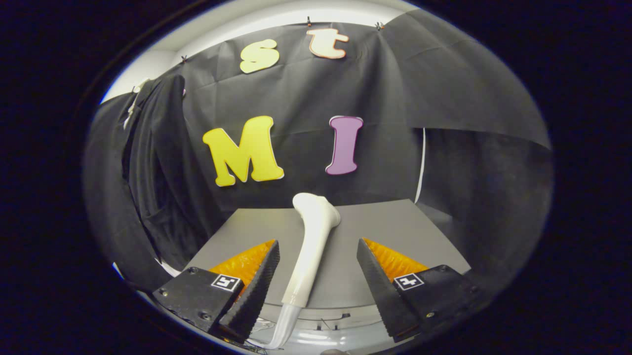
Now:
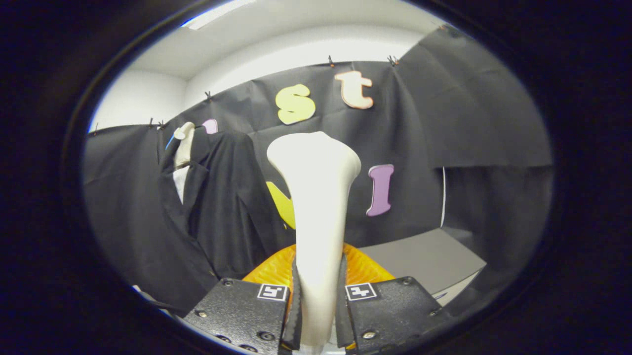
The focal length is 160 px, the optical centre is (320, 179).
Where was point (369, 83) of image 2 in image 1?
[345, 38]
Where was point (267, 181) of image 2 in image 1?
[218, 128]
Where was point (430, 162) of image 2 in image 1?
[409, 122]
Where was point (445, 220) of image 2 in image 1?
[421, 195]
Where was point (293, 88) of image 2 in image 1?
[261, 42]
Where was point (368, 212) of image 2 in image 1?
[328, 169]
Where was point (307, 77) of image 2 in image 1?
[279, 34]
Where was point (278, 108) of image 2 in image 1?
[242, 60]
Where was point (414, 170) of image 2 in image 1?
[388, 128]
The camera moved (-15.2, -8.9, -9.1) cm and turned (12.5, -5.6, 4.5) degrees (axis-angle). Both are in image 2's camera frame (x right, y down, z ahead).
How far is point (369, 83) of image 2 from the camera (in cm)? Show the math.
In image 1: (345, 38)
Lens distortion: too large to triangulate
Estimated depth ≈ 68.2 cm
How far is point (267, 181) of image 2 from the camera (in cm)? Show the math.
In image 1: (218, 128)
Lens distortion: too large to triangulate
Estimated depth ≈ 75.6 cm
